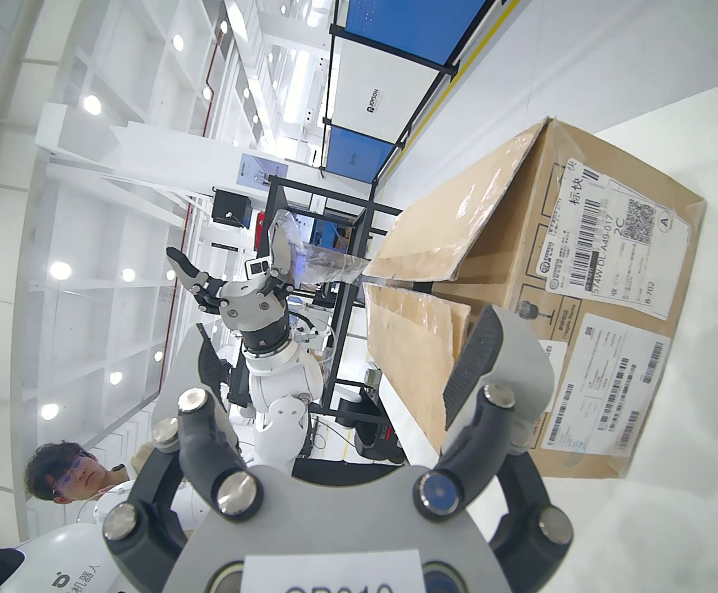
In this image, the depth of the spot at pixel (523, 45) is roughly 1.325m.
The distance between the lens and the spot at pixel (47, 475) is 0.952m.
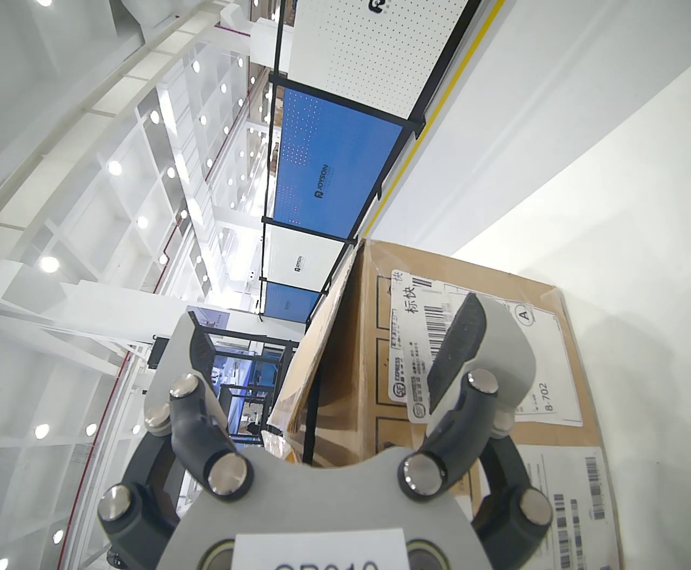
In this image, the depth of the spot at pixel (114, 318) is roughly 3.765m.
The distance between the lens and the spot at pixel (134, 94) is 3.765m.
